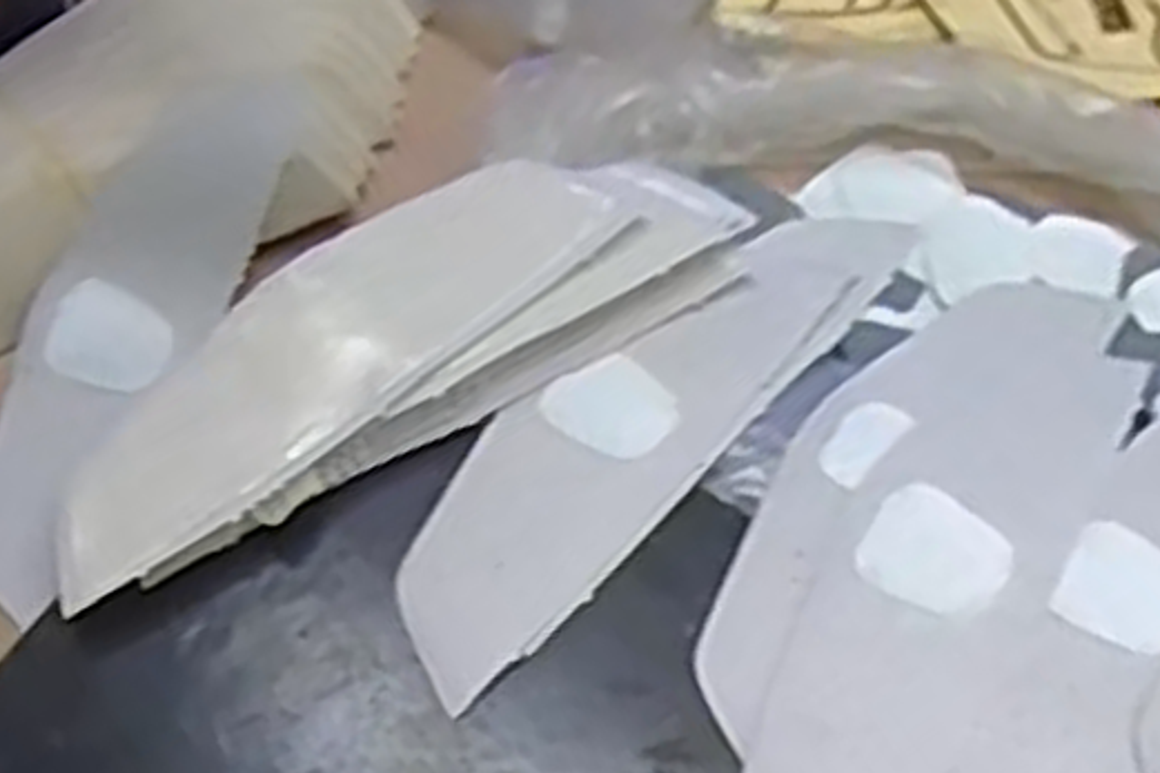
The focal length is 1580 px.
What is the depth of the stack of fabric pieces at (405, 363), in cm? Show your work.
Opposite edges: (60, 568), (754, 215)
True size ≈ 23.5 cm
Size in pixels = √((754 - 60)² + (568 - 215)²) = 779 px
Depth = focal length × true size / size in pixels = 1580 × 23.5 / 779 = 47.7 cm
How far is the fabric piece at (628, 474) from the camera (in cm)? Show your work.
Opposite edges: (903, 225), (444, 708)
True size ≈ 20.3 cm
Size in pixels = √((903 - 444)² + (708 - 225)²) = 666 px
Depth = focal length × true size / size in pixels = 1580 × 20.3 / 666 = 48.2 cm
